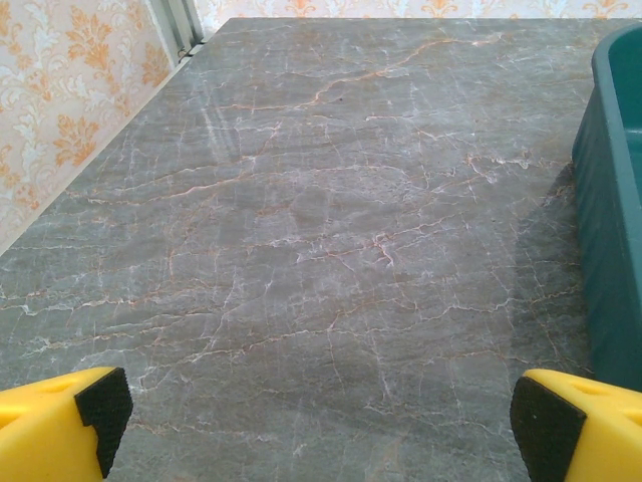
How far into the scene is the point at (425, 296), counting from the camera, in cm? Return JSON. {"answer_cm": 18.9}
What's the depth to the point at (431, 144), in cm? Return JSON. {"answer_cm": 26.2}
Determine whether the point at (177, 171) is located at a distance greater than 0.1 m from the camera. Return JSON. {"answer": true}
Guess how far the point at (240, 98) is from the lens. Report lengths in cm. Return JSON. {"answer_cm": 32.7}
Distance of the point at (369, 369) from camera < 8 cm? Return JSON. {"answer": false}
